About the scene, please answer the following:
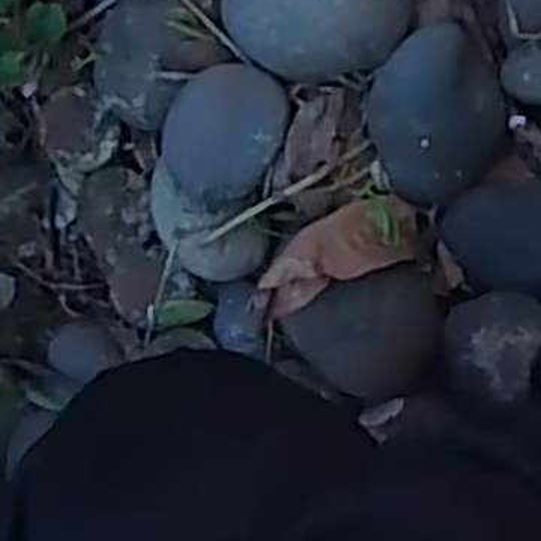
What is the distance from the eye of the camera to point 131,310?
75.1 cm

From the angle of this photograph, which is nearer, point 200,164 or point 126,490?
point 126,490

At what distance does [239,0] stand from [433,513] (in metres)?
0.478

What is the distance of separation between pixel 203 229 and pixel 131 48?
126mm

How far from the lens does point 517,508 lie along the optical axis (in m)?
0.281

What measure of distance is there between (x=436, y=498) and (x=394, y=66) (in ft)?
1.392

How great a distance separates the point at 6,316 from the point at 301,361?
273mm

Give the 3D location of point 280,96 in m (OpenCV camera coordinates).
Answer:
(0.006, -0.109, 0.691)

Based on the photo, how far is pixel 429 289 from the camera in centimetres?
71.8

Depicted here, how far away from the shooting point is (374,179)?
712 mm

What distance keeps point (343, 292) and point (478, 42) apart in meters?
0.183

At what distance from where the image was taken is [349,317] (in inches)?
27.11

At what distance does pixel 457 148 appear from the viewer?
0.688 meters

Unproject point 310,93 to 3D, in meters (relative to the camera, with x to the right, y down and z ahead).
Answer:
(0.026, -0.114, 0.708)

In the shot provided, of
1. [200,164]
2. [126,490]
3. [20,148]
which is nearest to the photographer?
[126,490]

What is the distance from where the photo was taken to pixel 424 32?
0.673 metres

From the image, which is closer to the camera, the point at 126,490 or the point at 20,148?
the point at 126,490

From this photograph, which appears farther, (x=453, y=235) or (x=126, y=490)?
(x=453, y=235)

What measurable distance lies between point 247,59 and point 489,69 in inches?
6.08

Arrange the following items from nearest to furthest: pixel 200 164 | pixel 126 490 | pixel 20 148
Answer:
pixel 126 490, pixel 200 164, pixel 20 148

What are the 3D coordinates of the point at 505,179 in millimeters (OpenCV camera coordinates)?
(155, -59, 711)

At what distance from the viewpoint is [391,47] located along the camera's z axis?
67.7 cm

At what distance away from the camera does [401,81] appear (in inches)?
26.37
